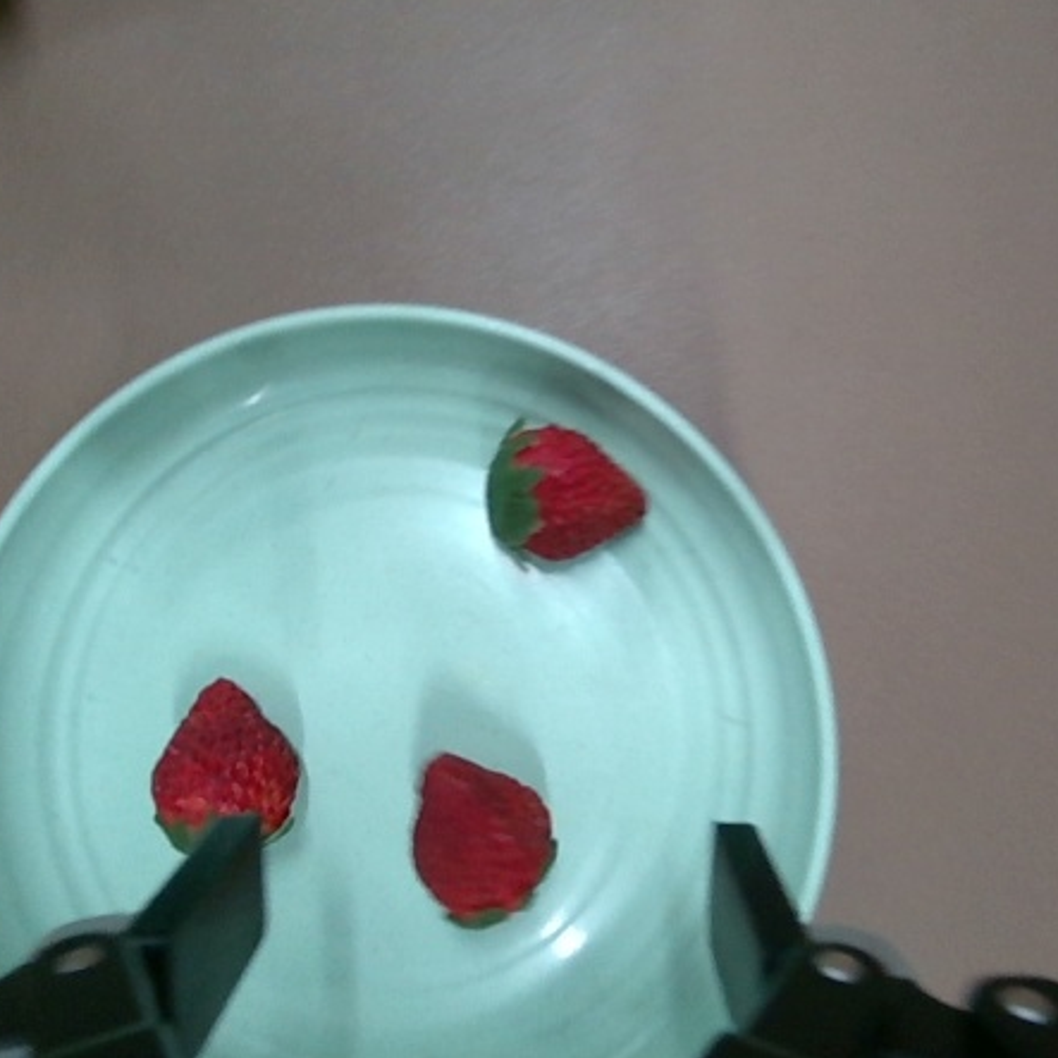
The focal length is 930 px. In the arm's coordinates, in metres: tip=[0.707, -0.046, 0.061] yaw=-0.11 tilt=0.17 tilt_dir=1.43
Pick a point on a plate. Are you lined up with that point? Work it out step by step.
Plate: pixel (321, 552)
Spot straight below the gripper: (497, 838)
Error right in the picture ~ -0.043 m
Error up in the picture ~ 0.064 m
Picture right, in the arm's axes = (cos(yaw), sin(yaw)) = (cos(-0.11), sin(-0.11)) = (0.994, -0.110)
Picture up, in the arm's axes = (-sin(yaw), cos(yaw)) = (0.110, 0.994)
Move = error right * picture right + error up * picture up = -0.043 * (0.994, -0.110) + 0.064 * (0.110, 0.994) = (-0.036, 0.068) m
Target = tip + move = (0.707, -0.046) + (-0.036, 0.068) = (0.671, 0.022) m
Distance to move = sqrt((-0.036)**2 + 0.068**2) = 0.077 m
Lined up (within 0.02 m)? 0.077 >= 0.02, so no
